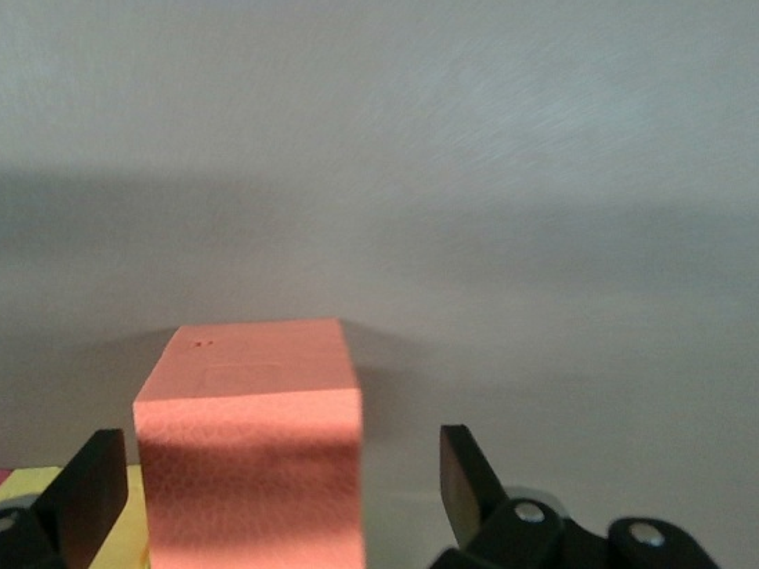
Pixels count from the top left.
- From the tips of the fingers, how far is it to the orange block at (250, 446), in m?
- 0.028 metres.
